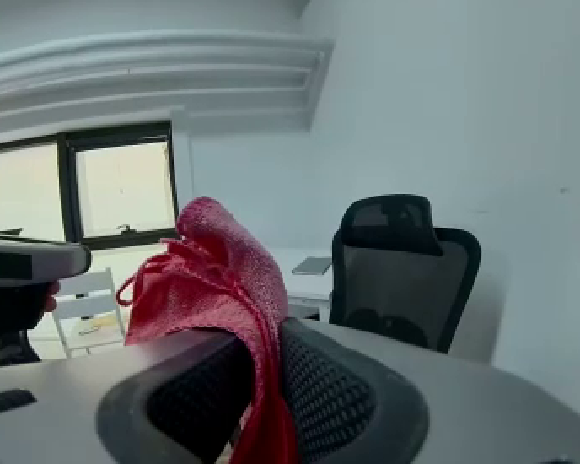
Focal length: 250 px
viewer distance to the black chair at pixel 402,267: 0.795 m
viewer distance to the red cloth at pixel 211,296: 0.109 m
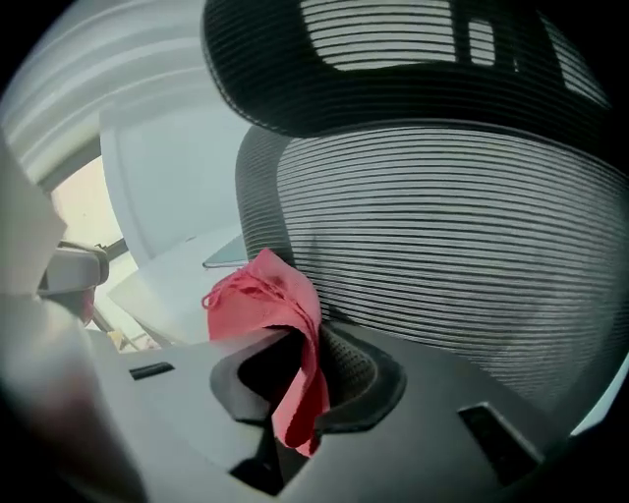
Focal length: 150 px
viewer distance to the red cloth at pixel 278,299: 0.110 m
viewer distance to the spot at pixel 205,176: 0.761 m
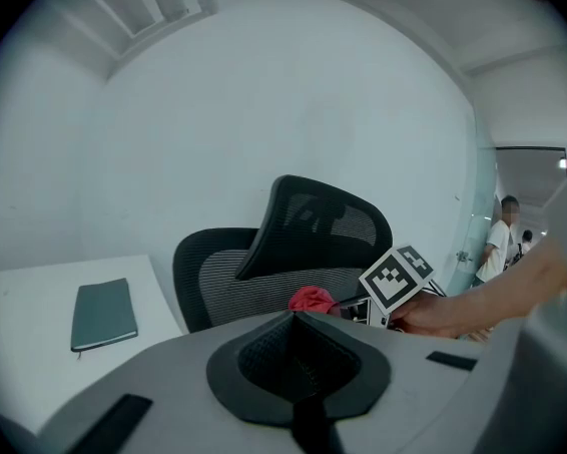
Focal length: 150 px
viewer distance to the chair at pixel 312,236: 0.270 m
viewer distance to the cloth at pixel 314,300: 0.271 m
